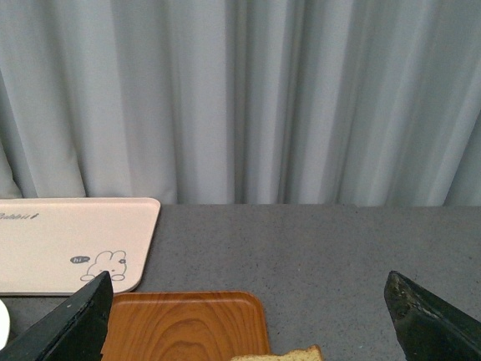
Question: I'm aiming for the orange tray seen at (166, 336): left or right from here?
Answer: Left.

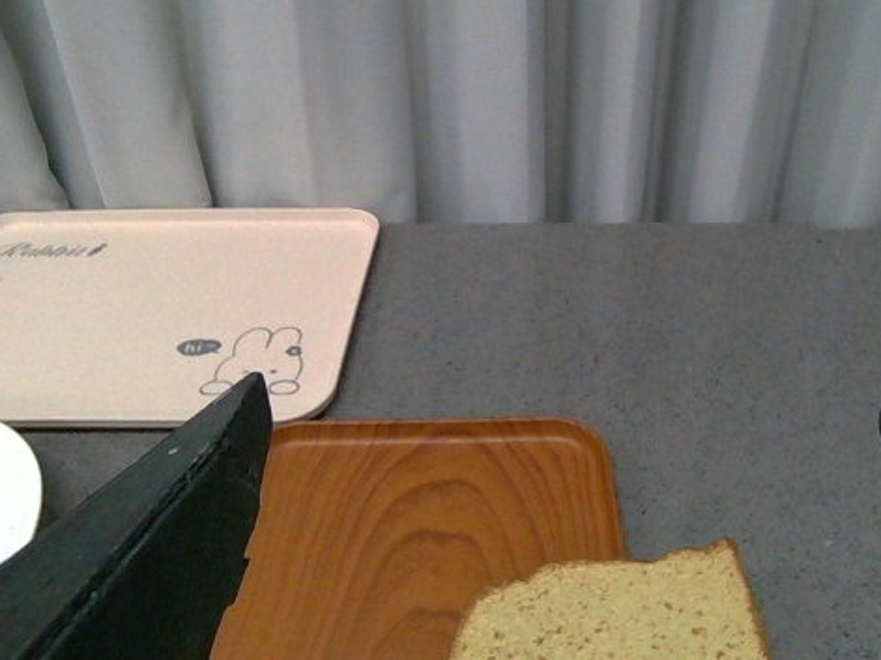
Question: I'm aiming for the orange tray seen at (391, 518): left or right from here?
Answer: Left.

